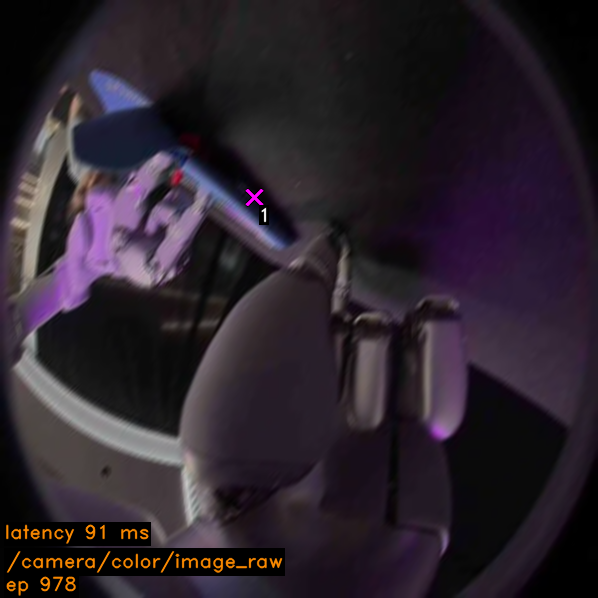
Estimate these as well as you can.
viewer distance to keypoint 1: 14.2 cm
